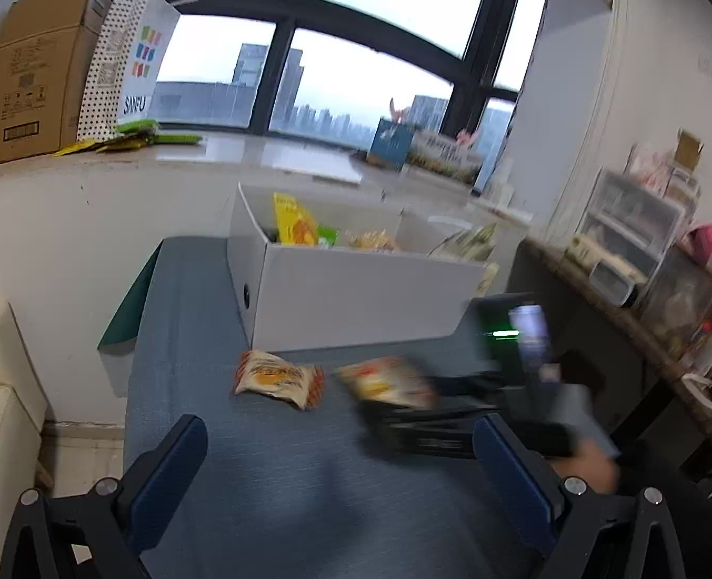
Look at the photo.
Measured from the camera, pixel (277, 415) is 25.5 centimeters away.
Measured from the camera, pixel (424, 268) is 34.4 centimeters away.
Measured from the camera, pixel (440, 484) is 23.6 centimeters away.
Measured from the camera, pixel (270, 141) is 84.2 centimeters away.
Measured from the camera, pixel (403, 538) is 18.5 centimeters away.
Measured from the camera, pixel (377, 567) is 16.1 centimeters away.
